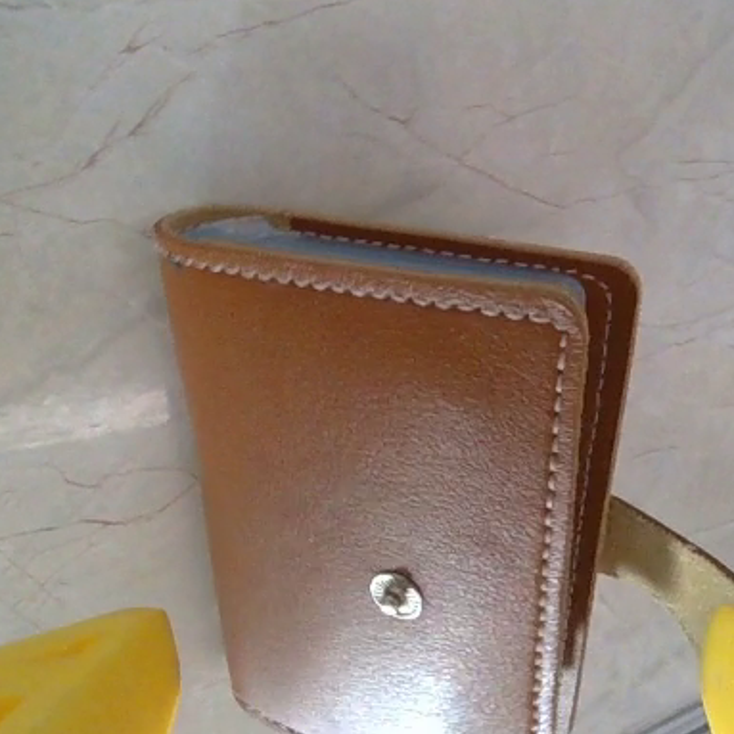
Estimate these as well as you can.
**Question:** Sideways adjustment for the wallet?
**Answer:** Left 0.4 cm

**Question:** Sideways adjustment for the silver stud @ (393, 589)?
**Answer:** Left 0.7 cm

**Question:** Figure out if the end effector must move up or down in its own image frame to point at the wallet.
**Answer:** Up

